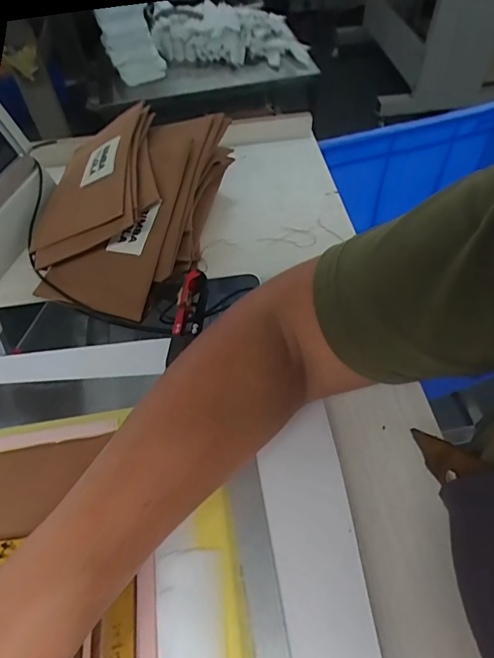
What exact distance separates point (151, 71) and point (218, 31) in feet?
1.082

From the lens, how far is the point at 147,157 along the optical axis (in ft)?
1.459

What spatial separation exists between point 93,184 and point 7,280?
132mm

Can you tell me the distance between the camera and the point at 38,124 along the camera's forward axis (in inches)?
73.46

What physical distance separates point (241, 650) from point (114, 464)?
5.23 inches

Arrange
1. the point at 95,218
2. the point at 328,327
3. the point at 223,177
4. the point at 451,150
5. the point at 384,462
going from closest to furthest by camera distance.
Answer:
the point at 328,327, the point at 384,462, the point at 95,218, the point at 223,177, the point at 451,150

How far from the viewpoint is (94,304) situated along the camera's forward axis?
40.4 cm

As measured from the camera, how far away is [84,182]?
448mm

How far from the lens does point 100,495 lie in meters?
0.224

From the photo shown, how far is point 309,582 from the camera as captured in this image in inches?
10.82

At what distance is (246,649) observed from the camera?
256 mm

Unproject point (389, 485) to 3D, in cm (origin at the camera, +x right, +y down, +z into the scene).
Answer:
(10.2, 11.2, 32.0)

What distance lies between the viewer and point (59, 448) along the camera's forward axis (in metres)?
0.329

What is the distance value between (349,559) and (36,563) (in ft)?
0.594

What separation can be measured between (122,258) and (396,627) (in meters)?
0.350

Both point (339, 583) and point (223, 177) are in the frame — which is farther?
point (223, 177)

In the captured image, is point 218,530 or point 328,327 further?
point 218,530

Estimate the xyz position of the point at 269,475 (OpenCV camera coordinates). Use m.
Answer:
(0.015, 0.100, 0.308)

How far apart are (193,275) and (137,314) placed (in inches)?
2.40

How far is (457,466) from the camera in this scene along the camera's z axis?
0.789ft

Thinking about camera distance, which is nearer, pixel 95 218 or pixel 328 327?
pixel 328 327

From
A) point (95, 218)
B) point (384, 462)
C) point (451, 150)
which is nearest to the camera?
point (384, 462)

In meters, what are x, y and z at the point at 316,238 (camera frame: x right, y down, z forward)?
(0.073, -0.096, 0.476)
